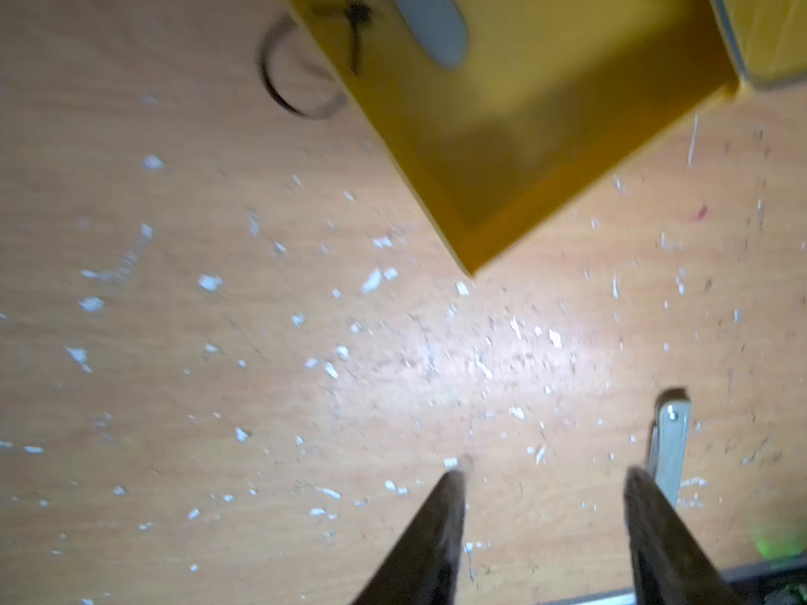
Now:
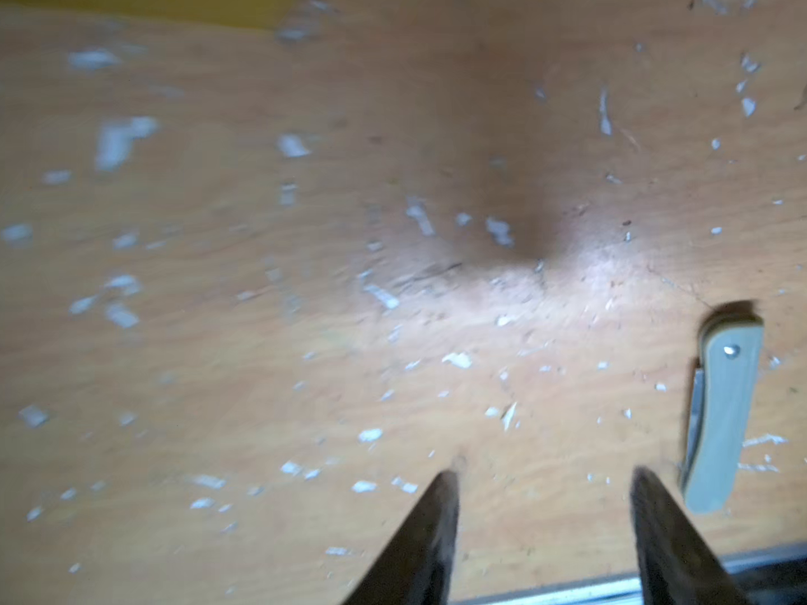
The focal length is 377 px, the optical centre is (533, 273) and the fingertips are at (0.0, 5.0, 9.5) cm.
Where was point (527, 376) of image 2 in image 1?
[555, 426]
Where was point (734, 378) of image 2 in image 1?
[675, 434]
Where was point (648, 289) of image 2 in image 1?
[629, 376]
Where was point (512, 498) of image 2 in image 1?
[530, 520]
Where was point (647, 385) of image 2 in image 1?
[625, 437]
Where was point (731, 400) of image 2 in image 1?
[673, 449]
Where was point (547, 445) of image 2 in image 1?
[560, 477]
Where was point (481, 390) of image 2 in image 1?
[527, 434]
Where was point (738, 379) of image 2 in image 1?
[677, 435]
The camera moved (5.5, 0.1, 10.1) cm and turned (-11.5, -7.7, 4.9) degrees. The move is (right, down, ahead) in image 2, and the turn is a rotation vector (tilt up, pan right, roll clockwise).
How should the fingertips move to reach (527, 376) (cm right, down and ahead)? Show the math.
Same point in image 1: (555, 426)
Lens distortion: small
Corrected for the turn = (555, 426) rotated by (11.5, 7.7, -4.9) degrees = (613, 341)
Parallax in x = 613 - 527 = 86 px
Pixels from centre = 613 - 533 = 80 px
Depth = (focal length · move right - pixels from centre · move ahead) / parallax = (377 · 5.5 - 80 · 10.1) / 86 = (2073.5 - 808) / 86 = 1265.5 / 86 = 14.7 cm
Right of the camera ≈ -0.3 cm
Down from the camera ≈ 3.7 cm
Offset = (right, down, depth) - fingertips = (-0.3, 3.7, 14.7) - (0.0, 5.0, 9.5) = (-0.3, -1.3, 5.2) cm
Between the fingers? no
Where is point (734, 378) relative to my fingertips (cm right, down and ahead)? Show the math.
Same point in image 1: (675, 434)
Lens distortion: small, but non-square pixels can throw off triangulation
Estimated depth ≈ 14.5 cm
Right of the camera ≈ 7.7 cm
Down from the camera ≈ 3.8 cm
Offset = (right, down, depth) - fingertips = (7.7, 3.8, 14.5) - (0.0, 5.0, 9.5) = (7.7, -1.2, 5.0) cm
Between the fingers? no
